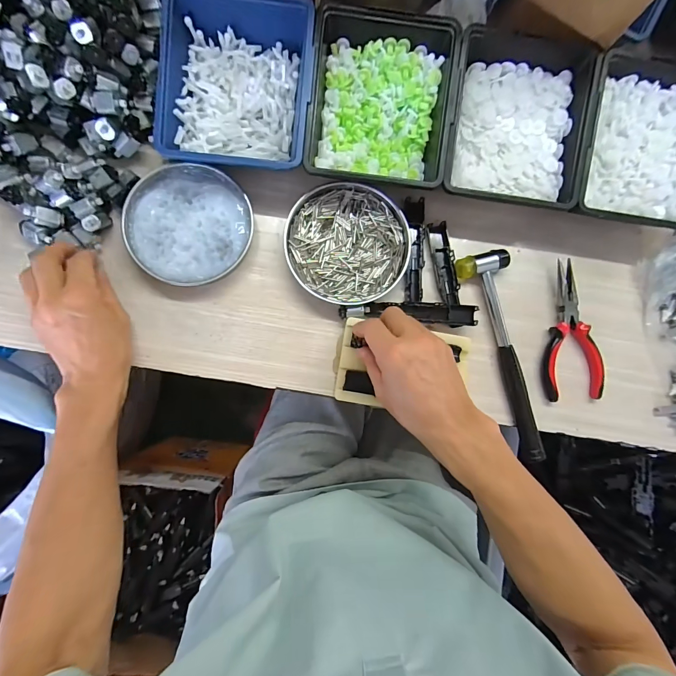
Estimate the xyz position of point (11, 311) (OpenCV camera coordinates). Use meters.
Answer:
(-0.355, -0.029, 0.376)

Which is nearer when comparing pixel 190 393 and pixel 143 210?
pixel 143 210

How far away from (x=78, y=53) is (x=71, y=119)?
60mm

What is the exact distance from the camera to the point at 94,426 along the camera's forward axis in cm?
30.9

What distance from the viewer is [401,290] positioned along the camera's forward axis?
0.401 m

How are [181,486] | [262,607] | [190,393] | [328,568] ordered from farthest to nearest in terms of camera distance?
[190,393]
[181,486]
[328,568]
[262,607]

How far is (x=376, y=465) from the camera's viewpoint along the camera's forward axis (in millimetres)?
446

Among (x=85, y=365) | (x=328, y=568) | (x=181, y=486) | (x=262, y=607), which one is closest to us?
(x=262, y=607)

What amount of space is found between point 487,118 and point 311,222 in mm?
220

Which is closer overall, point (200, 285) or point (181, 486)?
point (200, 285)

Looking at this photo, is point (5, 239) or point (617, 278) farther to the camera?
point (617, 278)

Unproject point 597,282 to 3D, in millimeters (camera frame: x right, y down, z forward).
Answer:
(321, -69, 428)

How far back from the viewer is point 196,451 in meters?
0.842

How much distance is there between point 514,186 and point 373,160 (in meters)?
0.156

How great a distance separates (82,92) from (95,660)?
50.8 cm

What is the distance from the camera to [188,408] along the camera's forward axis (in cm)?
93.9

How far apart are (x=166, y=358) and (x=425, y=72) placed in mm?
407

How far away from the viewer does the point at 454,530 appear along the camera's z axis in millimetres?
420

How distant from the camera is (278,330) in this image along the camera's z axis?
388 millimetres

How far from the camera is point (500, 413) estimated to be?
1.299 feet

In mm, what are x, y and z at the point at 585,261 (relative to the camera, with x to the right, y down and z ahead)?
(310, -96, 435)

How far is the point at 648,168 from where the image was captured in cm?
37.9

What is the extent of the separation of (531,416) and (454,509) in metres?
0.147
